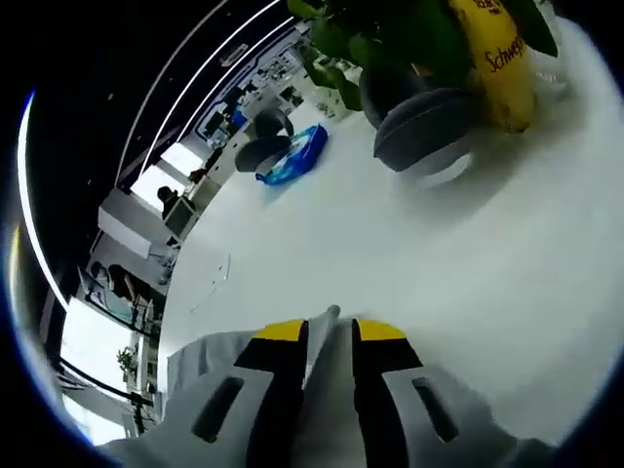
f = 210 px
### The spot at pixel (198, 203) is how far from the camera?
255.6 cm

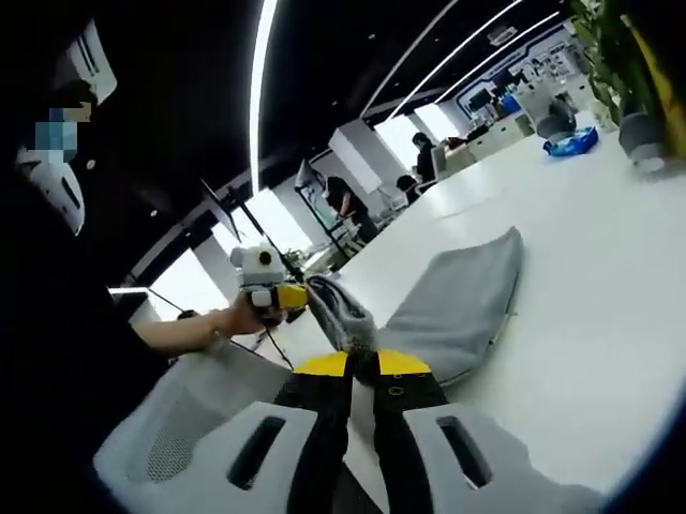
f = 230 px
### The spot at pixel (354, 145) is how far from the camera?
440.2 cm

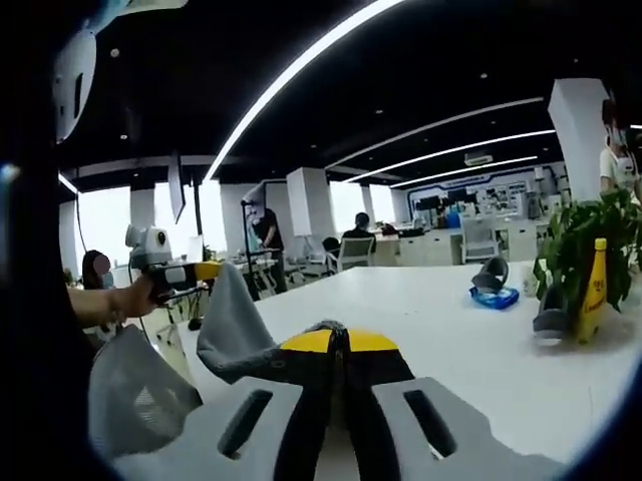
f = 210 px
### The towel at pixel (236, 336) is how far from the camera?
21.5 cm

